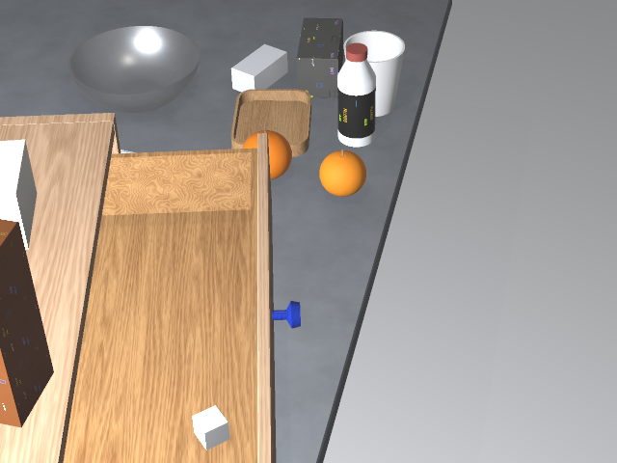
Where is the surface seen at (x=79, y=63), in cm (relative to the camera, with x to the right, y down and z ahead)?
(-35.0, -25.7, 182.0)

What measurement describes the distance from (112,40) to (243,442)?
36.47 inches

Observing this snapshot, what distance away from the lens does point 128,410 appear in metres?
1.155

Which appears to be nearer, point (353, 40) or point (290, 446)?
point (290, 446)

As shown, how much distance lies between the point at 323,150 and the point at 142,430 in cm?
67.8

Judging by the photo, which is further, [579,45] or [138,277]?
[579,45]

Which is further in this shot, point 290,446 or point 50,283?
point 290,446

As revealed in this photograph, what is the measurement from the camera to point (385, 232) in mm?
1585

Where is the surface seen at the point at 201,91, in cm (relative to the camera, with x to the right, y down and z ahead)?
(-16.5, -21.7, 184.0)

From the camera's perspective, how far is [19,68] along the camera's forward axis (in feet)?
6.249

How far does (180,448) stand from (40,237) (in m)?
0.250

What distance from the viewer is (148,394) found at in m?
1.171

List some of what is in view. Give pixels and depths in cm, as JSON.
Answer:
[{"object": "tray", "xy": [274, 116], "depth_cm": 177.8}]

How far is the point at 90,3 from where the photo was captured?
2060mm

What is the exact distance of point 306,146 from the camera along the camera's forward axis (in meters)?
1.706

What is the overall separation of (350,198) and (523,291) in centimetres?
90.3

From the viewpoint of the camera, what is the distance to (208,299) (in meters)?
1.273

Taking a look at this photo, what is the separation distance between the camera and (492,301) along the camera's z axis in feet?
7.905
